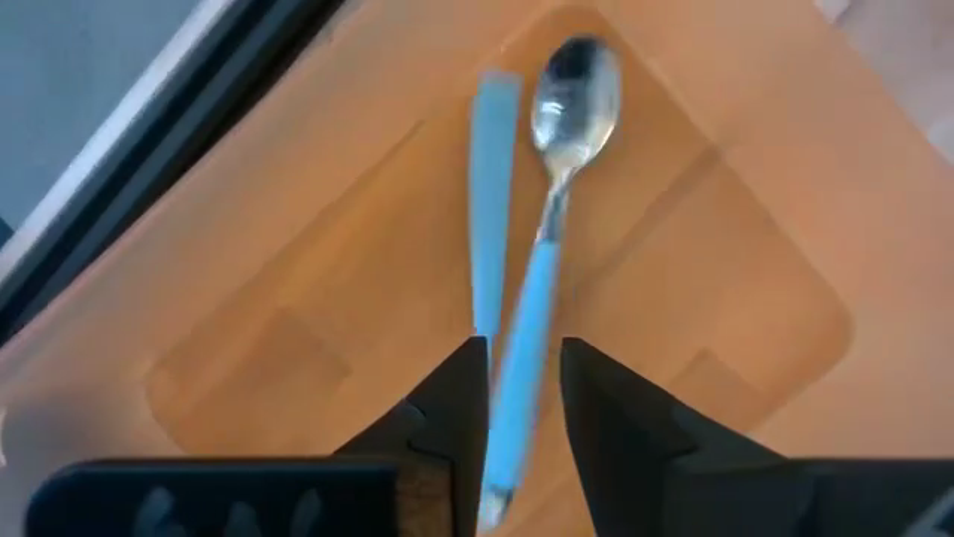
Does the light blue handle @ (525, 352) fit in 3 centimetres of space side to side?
yes
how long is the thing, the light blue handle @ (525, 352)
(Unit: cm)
9.1
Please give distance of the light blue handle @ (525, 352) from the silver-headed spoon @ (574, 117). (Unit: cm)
8.3
